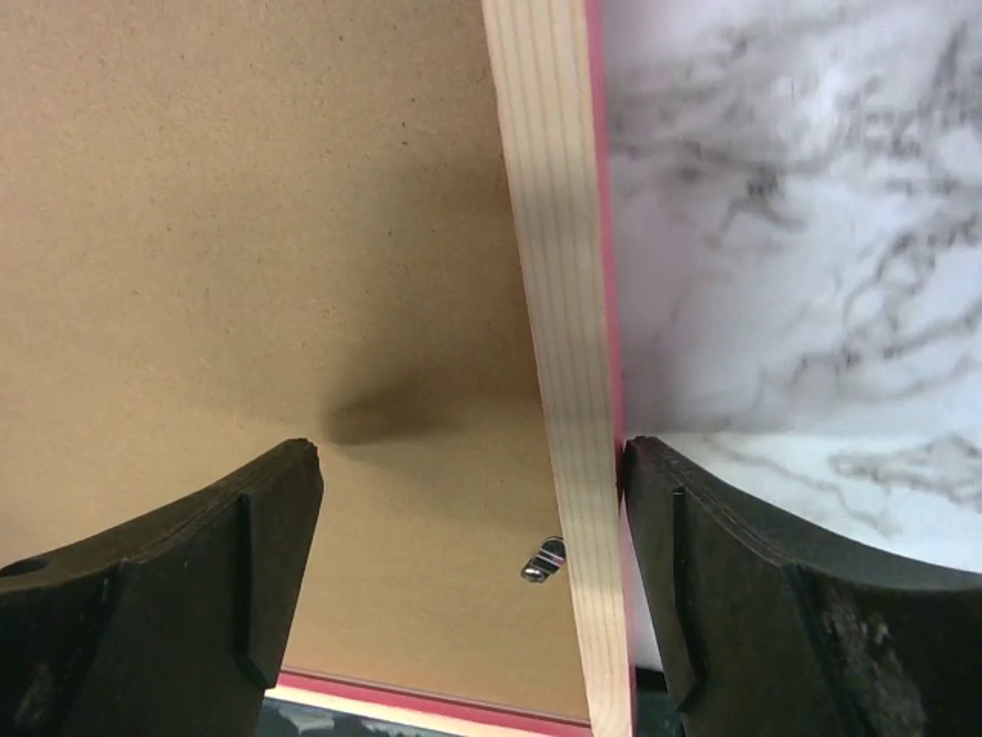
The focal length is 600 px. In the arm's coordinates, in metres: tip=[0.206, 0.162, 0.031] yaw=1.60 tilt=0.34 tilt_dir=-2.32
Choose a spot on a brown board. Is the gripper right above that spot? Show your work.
Brown board: pixel (257, 231)
Spot straight below the gripper: (478, 430)
Gap right in the picture ~ -0.053 m
Gap up in the picture ~ 0.049 m
Picture right, in the arm's axes = (cos(yaw), sin(yaw)) = (cos(1.60), sin(1.60)) = (-0.029, 1.000)
Picture up, in the arm's axes = (-sin(yaw), cos(yaw)) = (-1.000, -0.029)
Move = gap right * picture right + gap up * picture up = -0.053 * (-0.029, 1.000) + 0.049 * (-1.000, -0.029) = (-0.047, -0.054) m
Goal = tip + move = (0.206, 0.162) + (-0.047, -0.054) = (0.159, 0.108) m
Length of the move = sqrt((-0.047)**2 + (-0.054)**2) = 0.072 m
Lined up (within 0.02 m)? 0.072 >= 0.02, so no
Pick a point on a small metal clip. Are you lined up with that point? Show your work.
Small metal clip: pixel (547, 561)
Spot straight below the gripper: (478, 430)
Gap right in the picture ~ 0.020 m
Gap up in the picture ~ -0.045 m
Picture right, in the arm's axes = (cos(yaw), sin(yaw)) = (cos(1.60), sin(1.60)) = (-0.029, 1.000)
Picture up, in the arm's axes = (-sin(yaw), cos(yaw)) = (-1.000, -0.029)
Move = gap right * picture right + gap up * picture up = 0.020 * (-0.029, 1.000) + (-0.045) * (-1.000, -0.029) = (0.044, 0.021) m
Goal = tip + move = (0.206, 0.162) + (0.044, 0.021) = (0.250, 0.183) m
Length of the move = sqrt(0.044**2 + 0.021**2) = 0.049 m
Lined up (within 0.02 m)? 0.049 >= 0.02, so no
